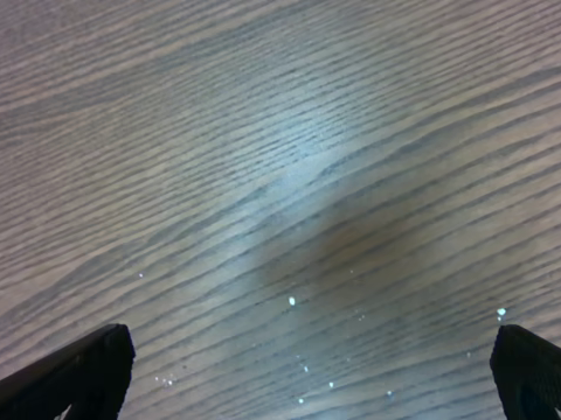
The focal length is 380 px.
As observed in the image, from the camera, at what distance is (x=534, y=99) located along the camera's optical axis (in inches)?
7.65

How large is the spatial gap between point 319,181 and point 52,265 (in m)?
0.17

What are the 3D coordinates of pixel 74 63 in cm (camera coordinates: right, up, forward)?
(-12.1, 8.6, 22.9)

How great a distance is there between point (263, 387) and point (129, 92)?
0.19 metres

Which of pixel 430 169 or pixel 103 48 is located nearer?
pixel 430 169

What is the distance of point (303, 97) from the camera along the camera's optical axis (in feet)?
0.69

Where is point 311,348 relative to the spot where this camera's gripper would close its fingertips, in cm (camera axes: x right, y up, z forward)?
(1.2, -4.5, 12.2)

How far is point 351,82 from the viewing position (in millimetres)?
208

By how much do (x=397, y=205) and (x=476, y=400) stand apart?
119 millimetres

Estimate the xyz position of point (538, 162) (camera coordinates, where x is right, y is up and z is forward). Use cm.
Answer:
(14.0, 2.6, 19.5)

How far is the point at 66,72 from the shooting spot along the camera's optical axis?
0.23 metres

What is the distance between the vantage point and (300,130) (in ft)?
0.70

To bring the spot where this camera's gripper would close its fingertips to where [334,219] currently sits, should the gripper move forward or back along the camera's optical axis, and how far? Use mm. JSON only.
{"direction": "forward", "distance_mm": 117}

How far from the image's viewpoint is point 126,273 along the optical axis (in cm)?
23.0

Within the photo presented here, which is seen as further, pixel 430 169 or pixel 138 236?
pixel 138 236

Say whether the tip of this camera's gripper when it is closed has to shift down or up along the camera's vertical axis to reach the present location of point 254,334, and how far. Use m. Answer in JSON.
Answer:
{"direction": "down", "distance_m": 0.038}

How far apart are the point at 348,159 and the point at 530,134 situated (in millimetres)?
99

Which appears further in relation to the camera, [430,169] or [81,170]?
[81,170]

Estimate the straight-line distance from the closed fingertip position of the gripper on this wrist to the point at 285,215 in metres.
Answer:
0.12

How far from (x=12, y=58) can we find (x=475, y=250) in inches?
11.47

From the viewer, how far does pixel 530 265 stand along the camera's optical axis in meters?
0.20

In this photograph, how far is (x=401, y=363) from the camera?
210mm

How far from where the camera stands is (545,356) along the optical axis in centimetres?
7.1

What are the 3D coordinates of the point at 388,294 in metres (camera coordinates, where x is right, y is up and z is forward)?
(0.061, -0.048, 0.209)

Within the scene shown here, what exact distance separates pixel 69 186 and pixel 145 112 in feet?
0.21
